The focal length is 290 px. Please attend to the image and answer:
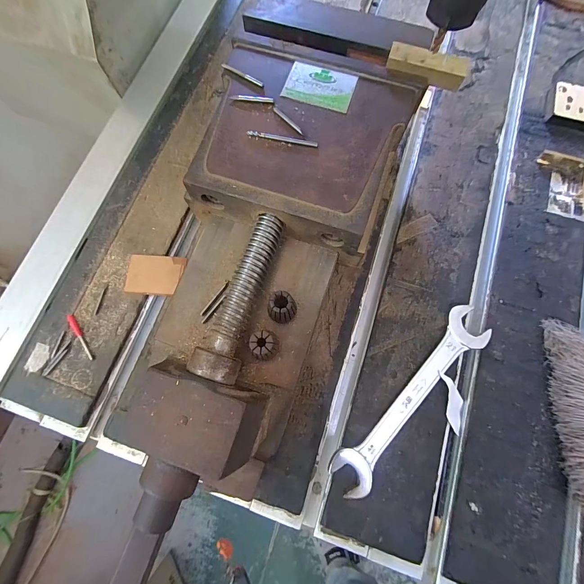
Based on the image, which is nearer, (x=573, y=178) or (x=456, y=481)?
(x=456, y=481)

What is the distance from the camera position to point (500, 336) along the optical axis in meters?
0.271

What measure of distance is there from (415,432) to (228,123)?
28.7 cm

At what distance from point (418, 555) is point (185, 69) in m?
0.548

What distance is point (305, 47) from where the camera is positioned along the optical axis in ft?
0.742

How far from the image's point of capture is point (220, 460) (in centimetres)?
15.2

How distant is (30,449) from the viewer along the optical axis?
39.42 inches

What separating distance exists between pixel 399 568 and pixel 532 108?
1.588 feet

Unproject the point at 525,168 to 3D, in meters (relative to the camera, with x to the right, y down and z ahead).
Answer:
(0.256, -0.136, 0.321)

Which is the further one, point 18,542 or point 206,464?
point 18,542

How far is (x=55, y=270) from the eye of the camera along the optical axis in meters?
0.295

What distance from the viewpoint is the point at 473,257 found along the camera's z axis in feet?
0.958

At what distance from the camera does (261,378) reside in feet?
0.659

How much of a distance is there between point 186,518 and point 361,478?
0.916m

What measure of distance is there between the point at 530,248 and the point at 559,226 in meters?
0.043

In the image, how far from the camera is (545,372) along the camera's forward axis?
0.845ft

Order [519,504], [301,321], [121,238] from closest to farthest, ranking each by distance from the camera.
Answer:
1. [301,321]
2. [519,504]
3. [121,238]

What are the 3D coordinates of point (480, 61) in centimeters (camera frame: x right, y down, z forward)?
(23.0, -28.1, 35.6)

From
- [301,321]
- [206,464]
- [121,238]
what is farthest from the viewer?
[121,238]

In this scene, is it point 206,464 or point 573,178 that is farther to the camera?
point 573,178

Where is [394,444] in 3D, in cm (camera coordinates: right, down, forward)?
(8.7, 12.9, 24.7)

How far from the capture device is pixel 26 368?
0.865 ft

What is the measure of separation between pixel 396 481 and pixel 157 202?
13.62 inches
